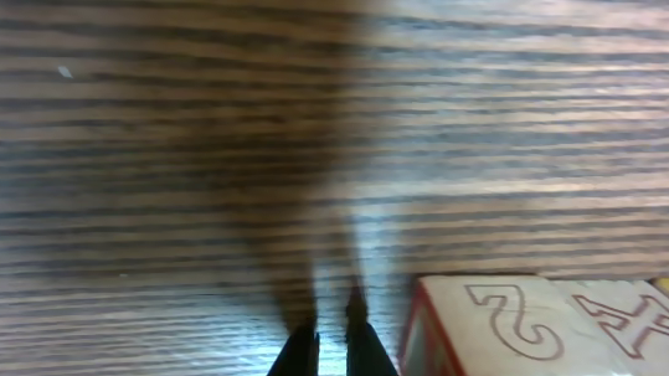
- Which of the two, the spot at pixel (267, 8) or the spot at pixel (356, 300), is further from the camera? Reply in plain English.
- In this photo, of the spot at pixel (267, 8) and the spot at pixel (356, 300), the more distant one is the spot at pixel (356, 300).
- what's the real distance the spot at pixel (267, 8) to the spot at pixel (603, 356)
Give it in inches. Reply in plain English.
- The straight-line distance between the spot at pixel (267, 8) and the spot at pixel (603, 356) is 3.3 inches.
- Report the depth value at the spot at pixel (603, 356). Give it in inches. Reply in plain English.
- The camera's distance to the spot at pixel (603, 356) comes out to 2.9 inches.
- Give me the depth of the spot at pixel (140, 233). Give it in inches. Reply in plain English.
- The estimated depth of the spot at pixel (140, 233) from the camera is 3.1 inches.
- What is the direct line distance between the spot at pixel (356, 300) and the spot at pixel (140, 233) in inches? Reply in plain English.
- The spot at pixel (140, 233) lies at a distance from the spot at pixel (356, 300) of about 1.9 inches.
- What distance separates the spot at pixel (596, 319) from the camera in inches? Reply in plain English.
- Relative to the camera, the spot at pixel (596, 319) sits at a depth of 3.3 inches.
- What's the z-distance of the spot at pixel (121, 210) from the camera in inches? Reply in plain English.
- The spot at pixel (121, 210) lies at roughly 3.0 inches from the camera.
